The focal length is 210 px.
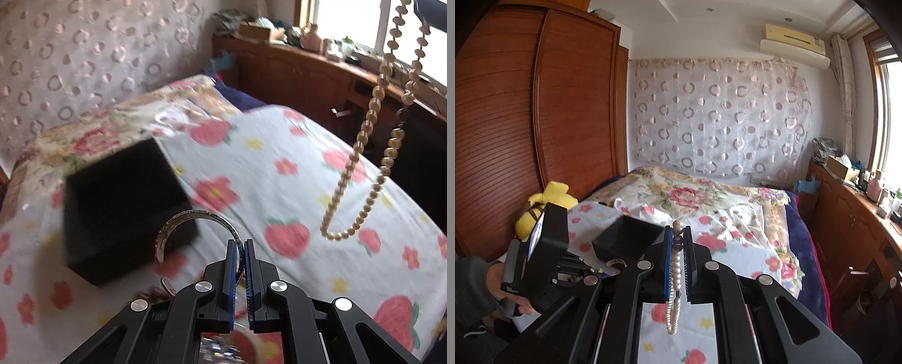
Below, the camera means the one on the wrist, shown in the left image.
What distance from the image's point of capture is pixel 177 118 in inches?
36.88

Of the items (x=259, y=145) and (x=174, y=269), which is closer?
(x=174, y=269)

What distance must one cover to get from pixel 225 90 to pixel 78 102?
139.9 centimetres

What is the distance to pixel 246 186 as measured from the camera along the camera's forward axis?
257 mm

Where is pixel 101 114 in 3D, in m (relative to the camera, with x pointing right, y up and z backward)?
(-0.754, 0.421, -1.075)

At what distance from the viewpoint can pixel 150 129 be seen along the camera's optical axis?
2.878 feet

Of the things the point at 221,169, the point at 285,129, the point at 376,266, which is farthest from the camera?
the point at 285,129

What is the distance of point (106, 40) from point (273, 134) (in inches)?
73.35

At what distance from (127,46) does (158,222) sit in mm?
1976

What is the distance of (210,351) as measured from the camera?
0.13 m

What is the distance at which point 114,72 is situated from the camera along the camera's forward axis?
152.7 centimetres

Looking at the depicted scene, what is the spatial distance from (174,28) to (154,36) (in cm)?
20.9

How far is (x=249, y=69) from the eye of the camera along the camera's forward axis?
1.64 meters

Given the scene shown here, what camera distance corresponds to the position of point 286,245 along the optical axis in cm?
19.9

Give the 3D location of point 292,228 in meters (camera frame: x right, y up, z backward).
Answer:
(0.075, -0.050, -0.213)

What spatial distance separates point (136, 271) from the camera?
0.18 meters

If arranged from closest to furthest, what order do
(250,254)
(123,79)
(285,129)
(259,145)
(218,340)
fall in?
1. (250,254)
2. (218,340)
3. (259,145)
4. (285,129)
5. (123,79)

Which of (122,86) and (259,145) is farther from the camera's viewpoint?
(122,86)

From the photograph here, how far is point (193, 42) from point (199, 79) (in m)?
0.91

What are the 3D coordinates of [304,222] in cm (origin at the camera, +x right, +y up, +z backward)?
(9.0, -4.5, -21.7)

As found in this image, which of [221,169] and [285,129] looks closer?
[221,169]

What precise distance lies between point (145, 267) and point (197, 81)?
126.7 centimetres

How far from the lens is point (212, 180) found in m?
0.27
